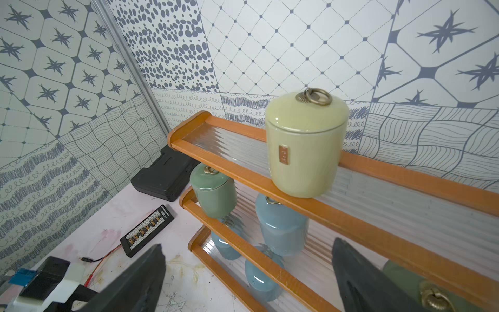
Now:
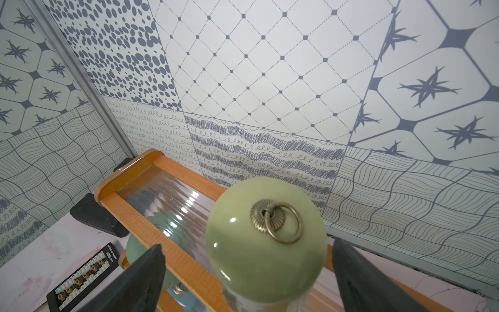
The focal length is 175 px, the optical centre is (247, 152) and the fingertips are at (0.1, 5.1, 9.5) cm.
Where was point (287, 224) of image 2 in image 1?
[321, 99]
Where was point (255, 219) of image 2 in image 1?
[300, 97]
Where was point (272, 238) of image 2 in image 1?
[312, 102]
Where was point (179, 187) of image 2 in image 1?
[228, 135]
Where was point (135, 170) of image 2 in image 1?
[192, 125]
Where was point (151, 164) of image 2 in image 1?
[203, 122]
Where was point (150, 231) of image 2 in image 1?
[213, 157]
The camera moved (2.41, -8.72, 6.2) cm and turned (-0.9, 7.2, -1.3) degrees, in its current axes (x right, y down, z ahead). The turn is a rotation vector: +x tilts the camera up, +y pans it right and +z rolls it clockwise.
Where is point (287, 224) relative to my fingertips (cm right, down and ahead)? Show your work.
Same point in image 1: (321, 99)
Lens distortion: small
Corrected for the turn = (321, 99) rotated by (0.9, -7.2, 1.3) degrees = (298, 100)
Shift in y = 100 - 224 = -124 px
Pixels from centre = 100 - 152 = -52 px
Depth = (focal length * move down - pixels from centre * move ahead) / shift = (175 * (-8.72) - (-52) * 6.2) / (-124) = (-1526 - (-322.4)) / (-124) = -1203.6 / (-124) = 9.7 cm
Right of the camera ≈ 2.3 cm
Down from the camera ≈ 3.8 cm
From the fingertips = (right, down, depth) - fingertips = (2.3, 3.8, 9.7) - (0.1, 5.1, 9.5) = (2.2, -1.3, 0.2) cm
Between the fingers? maybe
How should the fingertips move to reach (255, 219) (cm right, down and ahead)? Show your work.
Same point in image 1: (300, 97)
Lens distortion: small, but non-square pixels can throw off triangulation
Estimated depth ≈ 10.8 cm
Right of the camera ≈ 0.5 cm
Down from the camera ≈ 3.9 cm
From the fingertips = (right, down, depth) - fingertips = (0.5, 3.9, 10.8) - (0.1, 5.1, 9.5) = (0.4, -1.2, 1.3) cm
Between the fingers? no
